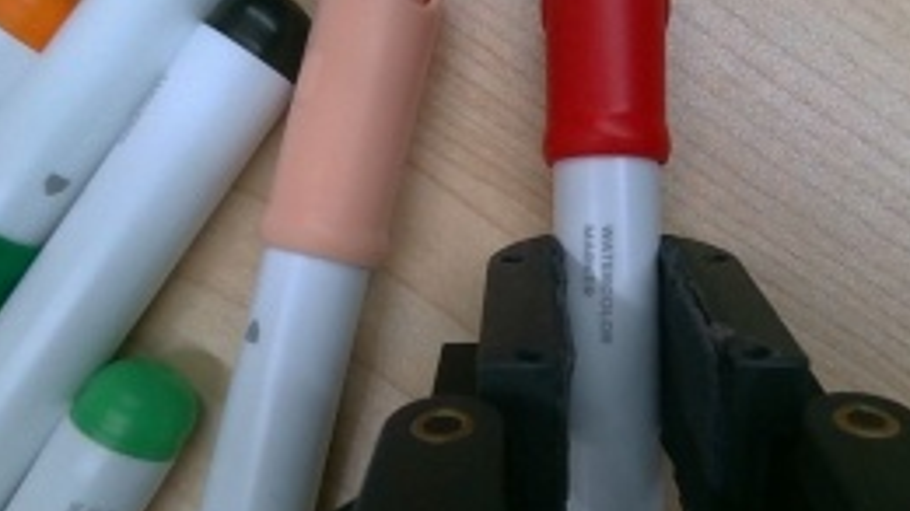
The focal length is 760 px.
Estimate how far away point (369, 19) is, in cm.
9.9
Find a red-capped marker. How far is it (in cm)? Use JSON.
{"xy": [607, 1], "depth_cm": 8.3}
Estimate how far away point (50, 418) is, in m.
0.099
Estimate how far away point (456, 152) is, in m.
0.113
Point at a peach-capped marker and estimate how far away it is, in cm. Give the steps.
Location: (358, 89)
Opposite edges: (263, 218), (386, 247)
Apparent size = √((386 − 263)² + (247 − 218)²) = 126 px
True size ≈ 1.6 cm
Depth = focal length × true size / apparent size = 760 × 1.6 / 126 = 9.7 cm
